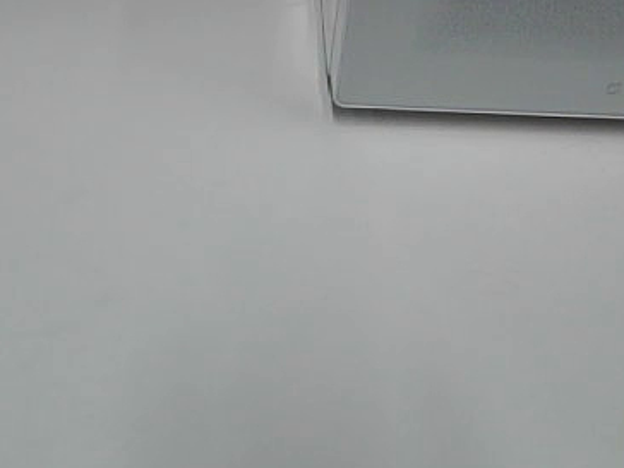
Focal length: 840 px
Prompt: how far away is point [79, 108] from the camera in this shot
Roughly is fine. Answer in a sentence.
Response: I'd say 52 cm.

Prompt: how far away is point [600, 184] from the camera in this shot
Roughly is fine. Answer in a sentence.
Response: I'd say 49 cm.

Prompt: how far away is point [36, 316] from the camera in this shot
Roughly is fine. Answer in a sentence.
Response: I'd say 42 cm.

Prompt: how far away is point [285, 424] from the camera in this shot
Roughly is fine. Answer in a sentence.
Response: I'd say 38 cm.

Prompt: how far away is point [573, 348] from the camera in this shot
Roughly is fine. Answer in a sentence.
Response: I'd say 42 cm.

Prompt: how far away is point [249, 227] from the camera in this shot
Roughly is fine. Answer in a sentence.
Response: I'd say 46 cm.

